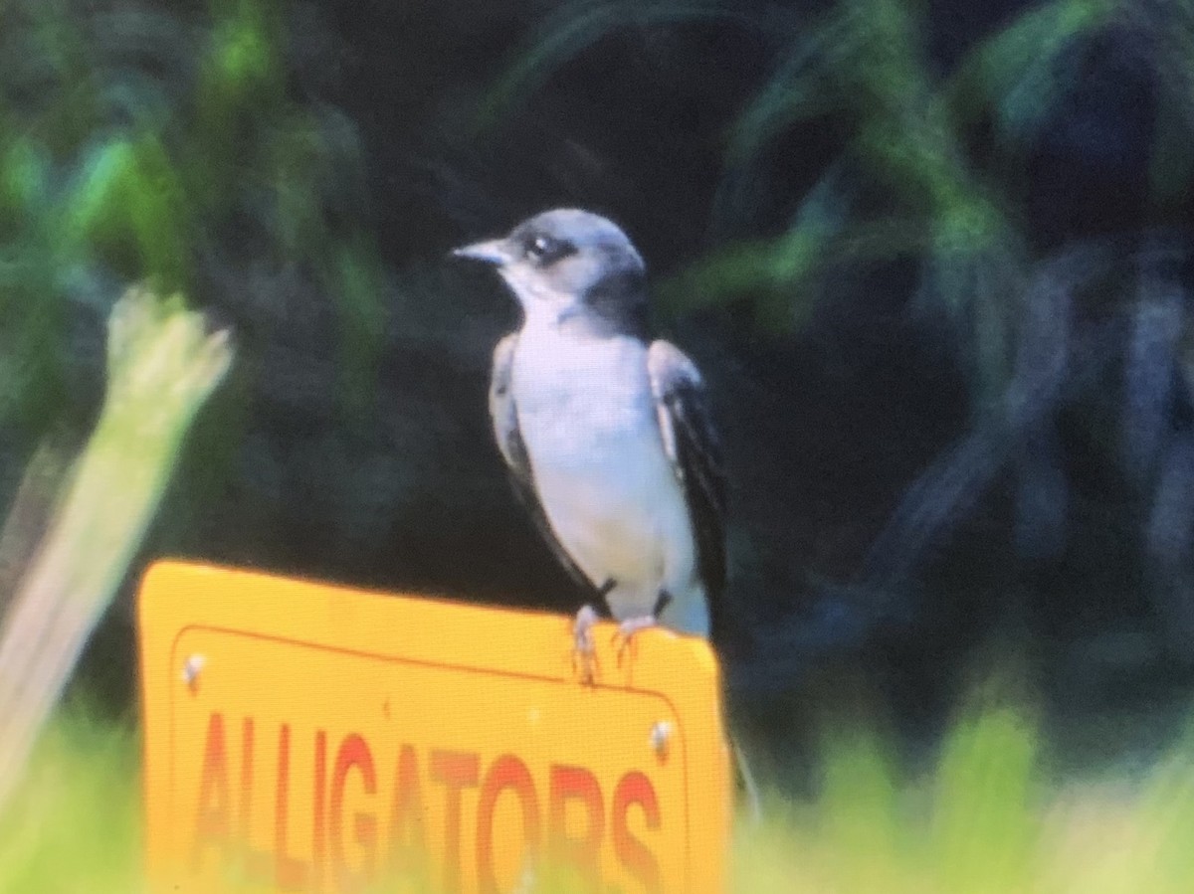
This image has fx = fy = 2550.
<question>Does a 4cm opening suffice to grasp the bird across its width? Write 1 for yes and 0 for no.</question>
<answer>0</answer>
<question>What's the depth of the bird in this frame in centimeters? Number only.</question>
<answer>75</answer>
